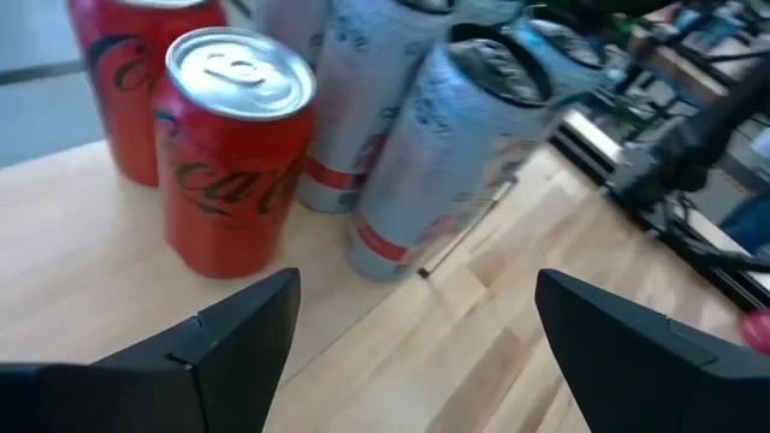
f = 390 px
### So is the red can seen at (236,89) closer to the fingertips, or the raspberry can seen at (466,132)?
raspberry can

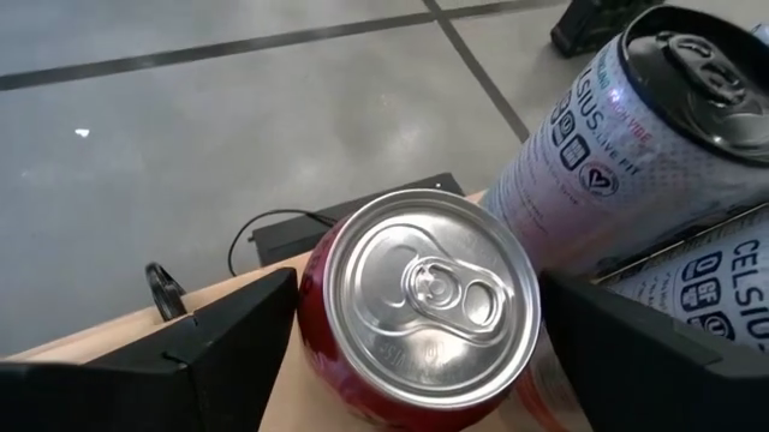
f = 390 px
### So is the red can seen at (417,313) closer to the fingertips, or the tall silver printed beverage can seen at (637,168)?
red can

